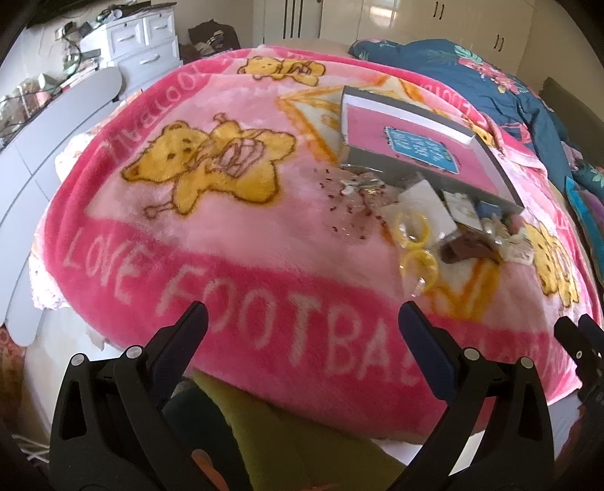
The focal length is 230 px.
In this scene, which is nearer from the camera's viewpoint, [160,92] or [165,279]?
[165,279]

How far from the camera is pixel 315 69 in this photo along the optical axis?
48.2 cm

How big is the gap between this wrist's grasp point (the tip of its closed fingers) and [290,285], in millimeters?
31

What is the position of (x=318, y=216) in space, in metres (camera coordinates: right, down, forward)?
(0.015, -0.022, 0.209)

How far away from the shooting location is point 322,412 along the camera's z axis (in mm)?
125

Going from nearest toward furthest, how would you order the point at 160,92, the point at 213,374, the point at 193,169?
the point at 213,374
the point at 193,169
the point at 160,92

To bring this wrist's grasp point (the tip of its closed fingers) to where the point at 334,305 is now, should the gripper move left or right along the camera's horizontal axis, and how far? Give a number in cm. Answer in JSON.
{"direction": "right", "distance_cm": 2.2}

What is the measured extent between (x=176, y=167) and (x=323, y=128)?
210 millimetres

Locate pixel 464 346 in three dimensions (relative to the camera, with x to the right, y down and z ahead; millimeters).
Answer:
(140, 91, 149)

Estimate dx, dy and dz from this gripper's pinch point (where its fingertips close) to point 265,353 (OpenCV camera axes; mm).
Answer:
(-23, 37, 5)

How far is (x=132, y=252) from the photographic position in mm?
164

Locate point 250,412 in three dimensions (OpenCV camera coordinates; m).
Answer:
(-0.033, 0.110, 0.117)

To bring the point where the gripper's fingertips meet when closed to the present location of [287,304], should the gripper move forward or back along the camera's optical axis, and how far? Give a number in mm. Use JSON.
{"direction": "forward", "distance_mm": 22}

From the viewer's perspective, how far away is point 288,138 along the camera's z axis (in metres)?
0.29

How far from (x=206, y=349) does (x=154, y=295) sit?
58 mm

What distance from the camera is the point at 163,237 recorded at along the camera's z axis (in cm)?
18.7

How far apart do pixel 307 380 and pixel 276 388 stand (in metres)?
0.02

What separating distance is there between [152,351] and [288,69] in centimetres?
60.4

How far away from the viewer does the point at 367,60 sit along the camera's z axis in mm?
670

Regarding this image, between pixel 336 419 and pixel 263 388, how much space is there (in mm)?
55

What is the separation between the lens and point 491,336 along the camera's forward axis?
0.506ft

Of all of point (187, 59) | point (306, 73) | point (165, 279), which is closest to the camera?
point (165, 279)

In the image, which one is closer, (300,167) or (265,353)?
(265,353)

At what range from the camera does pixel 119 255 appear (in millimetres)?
158

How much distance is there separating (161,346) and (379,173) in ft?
0.84

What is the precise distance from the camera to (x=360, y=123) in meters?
0.34

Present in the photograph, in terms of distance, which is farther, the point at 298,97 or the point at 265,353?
the point at 298,97
